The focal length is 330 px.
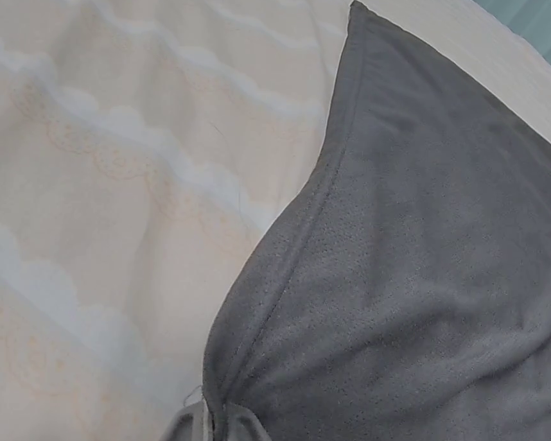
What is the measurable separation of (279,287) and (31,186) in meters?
0.10

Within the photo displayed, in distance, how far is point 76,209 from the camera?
0.11 m

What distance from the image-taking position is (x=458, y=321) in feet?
0.47

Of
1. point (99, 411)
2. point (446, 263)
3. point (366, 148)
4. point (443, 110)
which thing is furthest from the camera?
point (443, 110)

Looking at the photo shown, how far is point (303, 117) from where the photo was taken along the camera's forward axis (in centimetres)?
18.7

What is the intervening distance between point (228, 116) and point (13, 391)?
0.15m

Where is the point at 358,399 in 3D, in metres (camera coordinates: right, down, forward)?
(0.031, 0.062, 0.109)

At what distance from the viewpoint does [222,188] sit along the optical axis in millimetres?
140

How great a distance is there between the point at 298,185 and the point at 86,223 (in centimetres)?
9.5

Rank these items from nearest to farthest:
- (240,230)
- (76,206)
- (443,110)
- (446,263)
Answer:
(76,206) → (240,230) → (446,263) → (443,110)

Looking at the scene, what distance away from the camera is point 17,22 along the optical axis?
0.493 feet

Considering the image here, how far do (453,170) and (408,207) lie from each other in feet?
0.24

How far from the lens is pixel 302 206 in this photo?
0.14 metres

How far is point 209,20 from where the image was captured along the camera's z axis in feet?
0.70

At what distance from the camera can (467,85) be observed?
12.61 inches

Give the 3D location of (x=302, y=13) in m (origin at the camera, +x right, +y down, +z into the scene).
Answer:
(0.029, -0.184, 0.275)

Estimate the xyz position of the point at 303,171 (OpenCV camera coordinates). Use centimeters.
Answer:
(1.4, -2.4, 16.4)

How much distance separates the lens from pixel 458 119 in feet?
0.88

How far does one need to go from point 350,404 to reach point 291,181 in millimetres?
98

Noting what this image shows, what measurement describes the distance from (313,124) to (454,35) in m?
0.45

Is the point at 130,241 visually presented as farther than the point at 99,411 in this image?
Yes

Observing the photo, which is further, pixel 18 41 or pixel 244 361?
pixel 18 41

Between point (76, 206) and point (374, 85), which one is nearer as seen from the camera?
point (76, 206)
